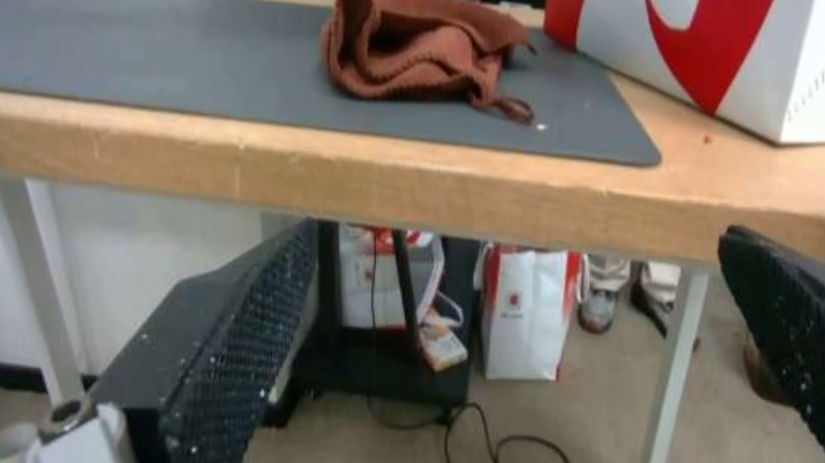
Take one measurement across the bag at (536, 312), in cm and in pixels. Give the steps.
True span: about 24.4 cm
Edges: (483, 311), (571, 313)
Span in the image = sqrt((571 - 483)^2 + (313 - 311)^2) = 88 px
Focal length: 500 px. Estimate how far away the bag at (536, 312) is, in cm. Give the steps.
Depth = focal length * true span / span in the image = 500 * 24.4 / 88 = 138.6 cm
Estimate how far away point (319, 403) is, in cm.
125.8
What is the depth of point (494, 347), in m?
1.364
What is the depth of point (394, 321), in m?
1.310
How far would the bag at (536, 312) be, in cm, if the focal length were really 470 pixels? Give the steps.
Depth = focal length * true span / span in the image = 470 * 24.4 / 88 = 130.3 cm
